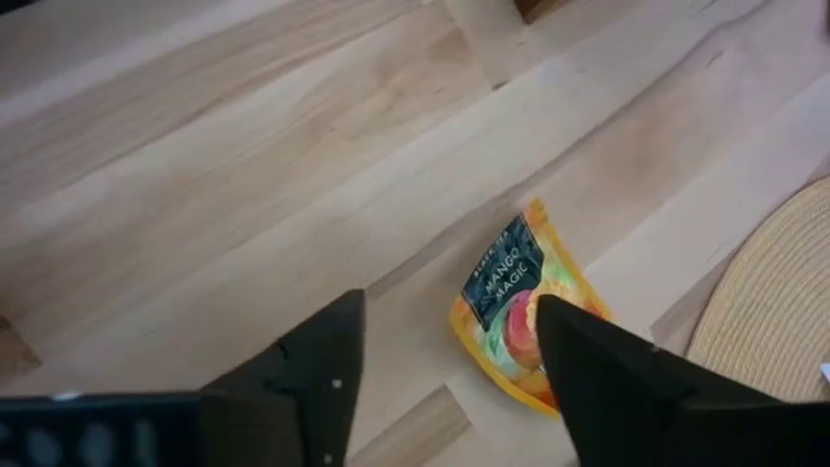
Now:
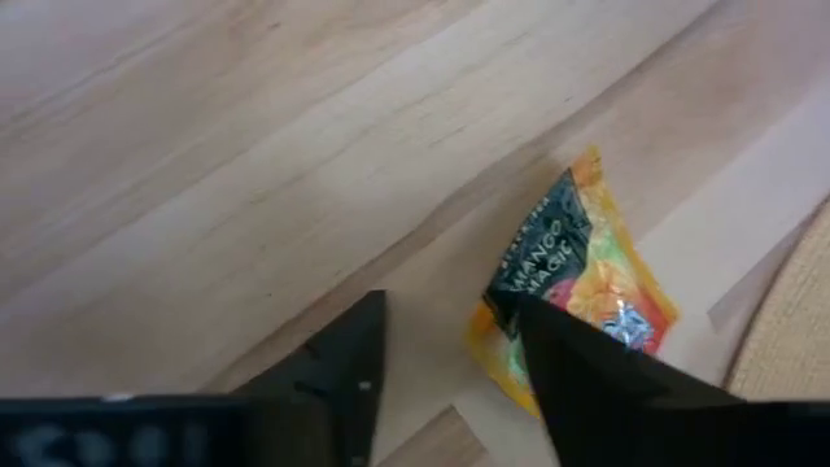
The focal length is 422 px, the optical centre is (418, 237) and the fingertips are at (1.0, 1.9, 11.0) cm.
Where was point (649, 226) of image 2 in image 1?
[591, 259]
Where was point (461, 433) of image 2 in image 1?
[452, 409]
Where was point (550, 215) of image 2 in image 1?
[510, 244]
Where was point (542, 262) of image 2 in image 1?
[505, 276]
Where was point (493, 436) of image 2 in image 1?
[476, 412]
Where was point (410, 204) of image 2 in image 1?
[411, 238]
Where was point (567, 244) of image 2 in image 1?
[523, 264]
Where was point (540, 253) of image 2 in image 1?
[503, 269]
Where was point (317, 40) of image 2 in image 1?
[356, 137]
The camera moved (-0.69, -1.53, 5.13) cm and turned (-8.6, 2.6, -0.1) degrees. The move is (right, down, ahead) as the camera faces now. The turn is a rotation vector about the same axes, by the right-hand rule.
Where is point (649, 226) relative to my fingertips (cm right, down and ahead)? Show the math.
Match in image 1: (591, 259)
Lens distortion: small
Without the rotation = (591, 259) rotated by (8.6, -2.6, 0.1) degrees = (570, 196)
Shift in x = 570 - 649 = -79 px
Pixels from centre = 570 - 418 = 152 px
Depth = (focal length * move right - pixels from centre * move ahead) / shift = (422 * (-0.69) - 152 * 5.13) / (-79) = (-291.18 - 779.76) / (-79) = -1070.94 / (-79) = 13.6 cm
Right of the camera = (x - centre x) * depth / focal length = (649 - 418) * 13.6 / 422 = 7.4 cm
Down from the camera = (y - centre y) * depth / focal length = (226 - 237) * 13.6 / 422 = -0.4 cm
From the fingertips = (right, down, depth) - fingertips = (7.4, -0.4, 13.6) - (1.0, 1.9, 11.0) = (6.4, -2.3, 2.6) cm
Between the fingers? no
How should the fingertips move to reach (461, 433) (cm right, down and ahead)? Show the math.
Match in image 1: (452, 409)
Lens distortion: small
Without the rotation = (452, 409) rotated by (8.6, -2.6, 0.1) degrees = (431, 339)
Shift in y = 339 - 433 = -94 px
Pixels from centre = 339 - 237 = 102 px
Depth = (focal length * move down - pixels from centre * move ahead) / shift = (422 * (-1.53) - 102 * 5.13) / (-94) = (-645.66 - 523.26) / (-94) = -1168.92 / (-94) = 12.4 cm
Right of the camera = (x - centre x) * depth / focal length = (461 - 418) * 12.4 / 422 = 1.3 cm
Down from the camera = (y - centre y) * depth / focal length = (433 - 237) * 12.4 / 422 = 5.8 cm
From the fingertips = (right, down, depth) - fingertips = (1.3, 5.8, 12.4) - (1.0, 1.9, 11.0) = (0.3, 3.9, 1.4) cm
Between the fingers? no
